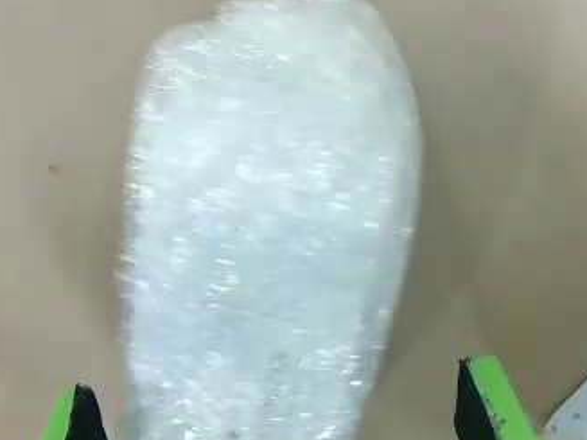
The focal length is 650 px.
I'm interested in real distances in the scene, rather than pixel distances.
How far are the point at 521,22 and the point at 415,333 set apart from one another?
105mm

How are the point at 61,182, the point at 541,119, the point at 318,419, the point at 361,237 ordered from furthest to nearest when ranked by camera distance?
the point at 61,182 → the point at 541,119 → the point at 318,419 → the point at 361,237

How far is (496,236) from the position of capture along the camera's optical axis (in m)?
0.20

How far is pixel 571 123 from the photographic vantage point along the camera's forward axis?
179mm

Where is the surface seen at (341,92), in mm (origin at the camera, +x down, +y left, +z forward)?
(-23, -9, 115)

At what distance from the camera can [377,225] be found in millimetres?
115

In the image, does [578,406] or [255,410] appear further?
[578,406]

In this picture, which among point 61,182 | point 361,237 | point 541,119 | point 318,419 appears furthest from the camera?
point 61,182

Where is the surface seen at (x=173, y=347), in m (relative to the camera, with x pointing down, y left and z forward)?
(0.026, 0.025, 0.130)

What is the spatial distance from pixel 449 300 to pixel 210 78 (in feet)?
0.40

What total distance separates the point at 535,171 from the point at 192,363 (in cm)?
11.7

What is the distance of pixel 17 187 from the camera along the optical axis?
0.21m

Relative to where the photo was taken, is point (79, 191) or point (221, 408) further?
point (79, 191)

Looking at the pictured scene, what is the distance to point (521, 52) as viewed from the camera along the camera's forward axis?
172 millimetres

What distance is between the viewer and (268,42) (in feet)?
0.40

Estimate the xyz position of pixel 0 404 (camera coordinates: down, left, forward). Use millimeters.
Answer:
(81, 125, 252)

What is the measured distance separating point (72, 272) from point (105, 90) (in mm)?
68

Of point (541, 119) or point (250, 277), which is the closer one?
point (250, 277)

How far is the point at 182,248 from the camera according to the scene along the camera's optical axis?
0.12 meters

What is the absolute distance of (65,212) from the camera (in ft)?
0.69

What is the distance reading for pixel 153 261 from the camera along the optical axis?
0.404 ft

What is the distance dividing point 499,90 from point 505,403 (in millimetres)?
96

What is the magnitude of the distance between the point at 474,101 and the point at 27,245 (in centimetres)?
15.7
